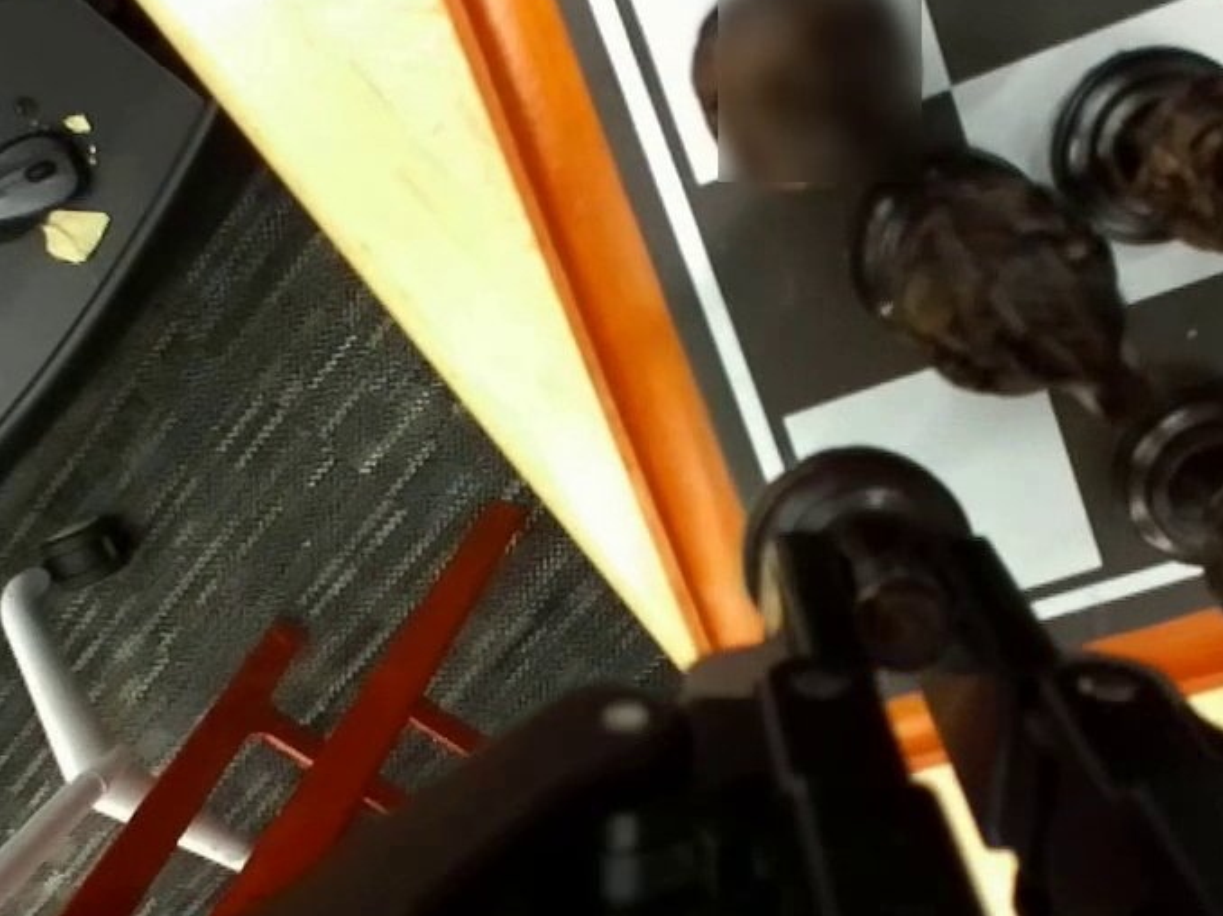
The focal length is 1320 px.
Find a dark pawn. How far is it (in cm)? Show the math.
Pixel: (1198, 154)
Opposite edges: (1190, 245), (1209, 60)
Size in pixels = sqrt((1209 - 1190)^2 + (245 - 60)^2) = 186 px
Physical size ≈ 2.1 cm
Distance = focal length * physical size / size in pixels = 1320 * 2.1 / 186 = 14.9 cm
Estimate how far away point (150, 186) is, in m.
1.12
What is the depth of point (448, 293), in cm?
23.7
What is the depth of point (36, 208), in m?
1.12
